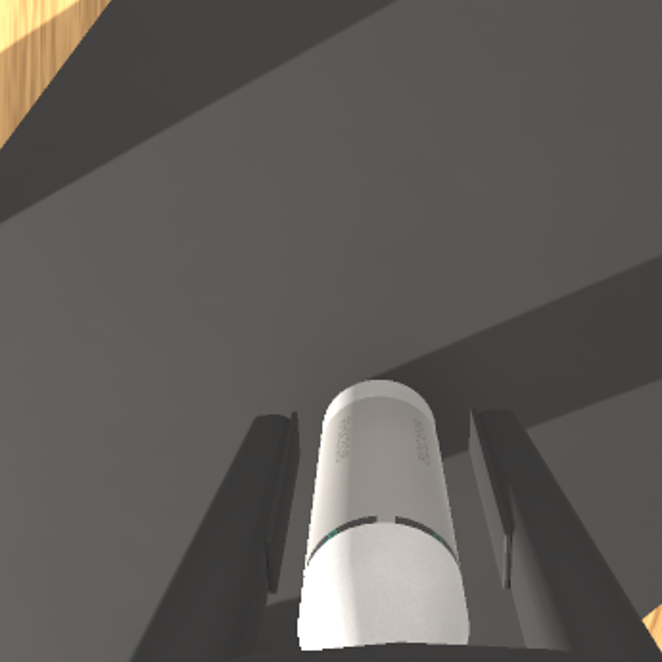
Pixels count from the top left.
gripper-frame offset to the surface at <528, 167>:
Right: 0.061 m, up: 0.014 m and forward: 0.169 m.
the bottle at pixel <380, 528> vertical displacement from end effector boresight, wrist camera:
Down: 0.078 m.
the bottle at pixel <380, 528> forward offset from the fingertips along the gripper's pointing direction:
0.072 m.
